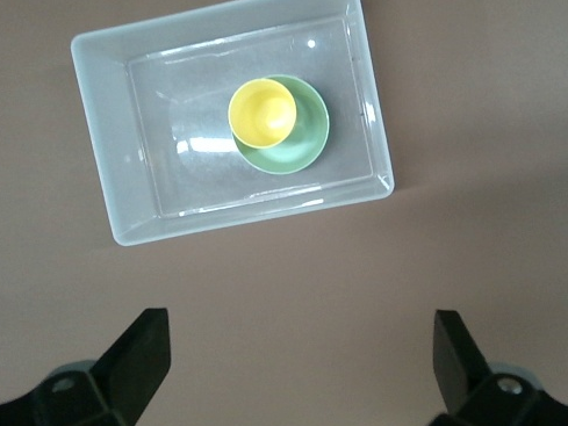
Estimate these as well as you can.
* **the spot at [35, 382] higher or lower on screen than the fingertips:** lower
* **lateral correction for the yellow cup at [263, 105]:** left
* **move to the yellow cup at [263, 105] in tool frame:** left: 0.07 m, up: 0.10 m and forward: 0.36 m
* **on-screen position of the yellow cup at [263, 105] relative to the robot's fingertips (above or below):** above
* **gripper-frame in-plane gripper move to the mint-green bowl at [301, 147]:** left: 0.02 m and up: 0.05 m
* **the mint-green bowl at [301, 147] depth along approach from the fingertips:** 0.39 m
